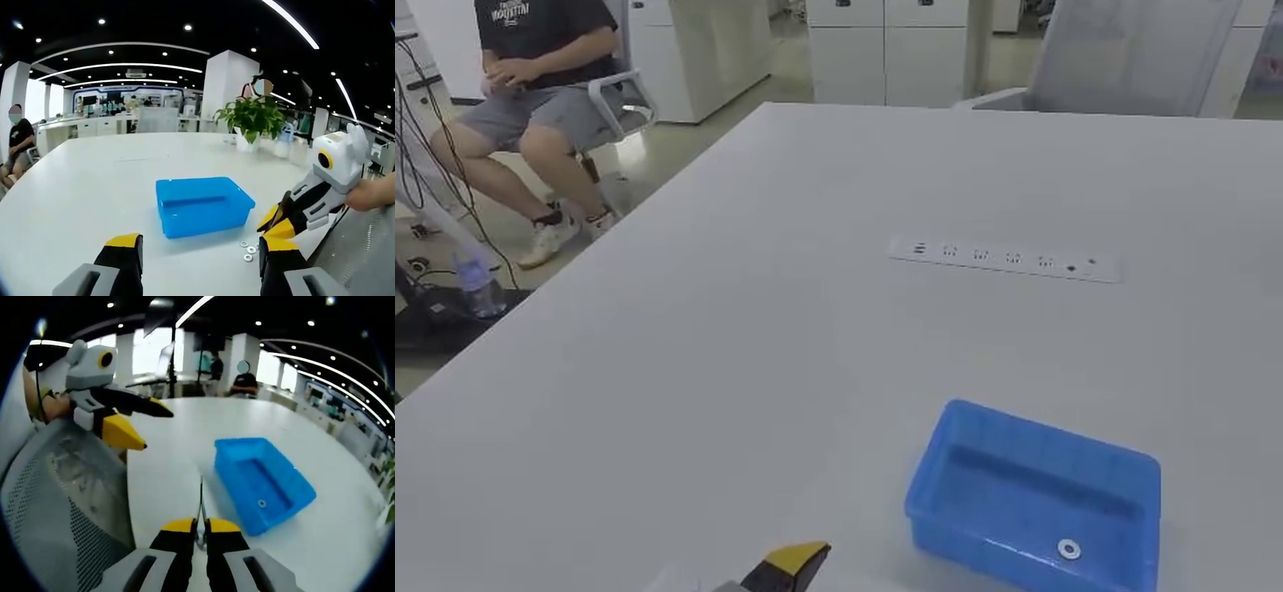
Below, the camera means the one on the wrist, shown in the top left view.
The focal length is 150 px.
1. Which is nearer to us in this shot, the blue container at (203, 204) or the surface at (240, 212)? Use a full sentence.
Of the two, the blue container at (203, 204) and the surface at (240, 212), the one nearest the camera is the surface at (240, 212).
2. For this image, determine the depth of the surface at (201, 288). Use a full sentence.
The surface at (201, 288) is at a depth of 130 millimetres.
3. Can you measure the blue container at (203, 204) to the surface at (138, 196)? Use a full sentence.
Between the blue container at (203, 204) and the surface at (138, 196), the distance is 158 millimetres.
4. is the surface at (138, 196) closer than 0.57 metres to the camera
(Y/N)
Y.
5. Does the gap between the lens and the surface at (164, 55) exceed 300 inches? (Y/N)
N.
